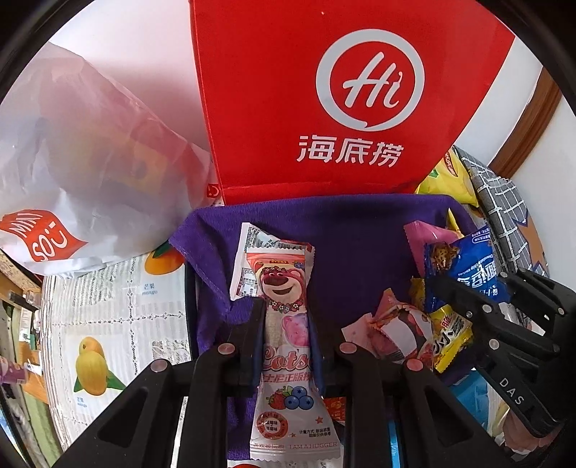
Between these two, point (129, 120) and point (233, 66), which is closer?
point (233, 66)

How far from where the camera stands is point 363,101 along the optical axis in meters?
0.120

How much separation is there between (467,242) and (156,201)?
23.6 centimetres

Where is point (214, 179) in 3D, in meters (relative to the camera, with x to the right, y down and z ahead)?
(-0.079, -0.080, 0.233)

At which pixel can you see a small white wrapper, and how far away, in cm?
[238, 280], 18.0 cm

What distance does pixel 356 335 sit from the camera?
0.166 m

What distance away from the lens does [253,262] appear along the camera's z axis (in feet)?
0.438

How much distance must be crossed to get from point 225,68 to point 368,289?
0.696 ft

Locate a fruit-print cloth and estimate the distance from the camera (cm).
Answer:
[118, 317], 16.8 cm

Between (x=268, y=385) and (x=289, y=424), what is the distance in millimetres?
20

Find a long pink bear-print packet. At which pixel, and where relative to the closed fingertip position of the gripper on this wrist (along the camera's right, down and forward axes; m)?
(284, 324), offset (0.001, -0.001, -0.032)

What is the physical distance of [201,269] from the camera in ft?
0.573

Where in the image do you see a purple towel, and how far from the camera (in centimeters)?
(359,230), 22.9 centimeters

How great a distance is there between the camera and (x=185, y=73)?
0.159m

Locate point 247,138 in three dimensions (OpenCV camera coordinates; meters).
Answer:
(-0.026, -0.078, 0.140)

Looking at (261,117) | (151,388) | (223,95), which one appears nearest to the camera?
(151,388)

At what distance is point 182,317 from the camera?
17.8 centimetres

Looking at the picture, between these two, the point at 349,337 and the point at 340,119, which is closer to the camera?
the point at 340,119

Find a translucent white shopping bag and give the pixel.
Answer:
(83, 162)

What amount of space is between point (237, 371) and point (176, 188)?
16.2 centimetres

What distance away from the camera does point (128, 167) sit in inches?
4.70

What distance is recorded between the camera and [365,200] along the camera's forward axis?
8.34 inches
